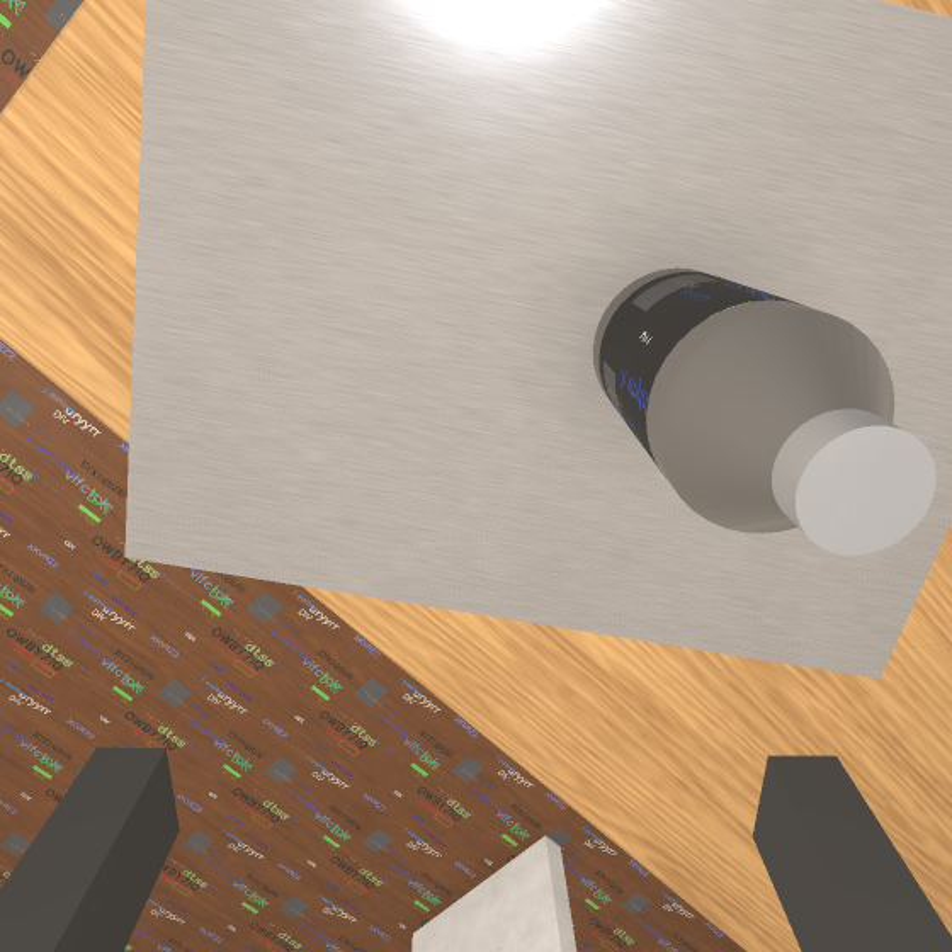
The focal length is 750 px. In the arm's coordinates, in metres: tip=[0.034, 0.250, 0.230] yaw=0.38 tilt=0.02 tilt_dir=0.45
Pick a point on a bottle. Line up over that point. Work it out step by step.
Bottle: at (762, 410)
Where the gripper would land: (460, 354)
Gap right in the image ≈ 0.072 m
Gap up in the image ≈ 0.014 m (measured parallel to the ground, though from here the point appears below the landing spot)
Image right, in the arm's axes = (cos(yaw), sin(yaw)) = (cos(0.38), sin(0.38)) = (0.929, 0.371)
Image up, in the arm's axes = (-sin(yaw), cos(yaw)) = (-0.371, 0.929)
Move = gap right · image right + gap up · image up = 0.072 · (0.929, 0.371) + 0.014 · (-0.371, 0.929) = (0.062, 0.040) m
Goal = tip + move = (0.034, 0.250) + (0.062, 0.040) = (0.096, 0.290) m
Distance to move = √(0.062² + 0.040²) = 0.074 m
Lined up already (within 0.02 m)? 0.074 ≥ 0.02, so no
